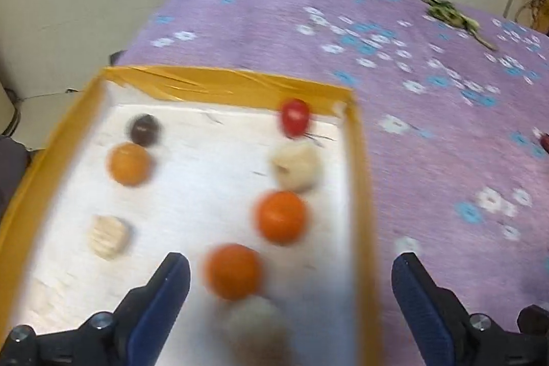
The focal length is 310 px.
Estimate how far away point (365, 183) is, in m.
0.19
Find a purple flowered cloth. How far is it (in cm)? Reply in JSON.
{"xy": [448, 137], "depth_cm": 28.1}
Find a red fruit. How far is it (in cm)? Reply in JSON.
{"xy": [295, 117], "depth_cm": 24.8}
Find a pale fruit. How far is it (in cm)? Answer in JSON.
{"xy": [297, 168], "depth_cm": 21.6}
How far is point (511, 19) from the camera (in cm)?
112.6
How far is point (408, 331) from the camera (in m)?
0.17
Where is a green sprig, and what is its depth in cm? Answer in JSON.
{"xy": [453, 17], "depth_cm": 46.2}
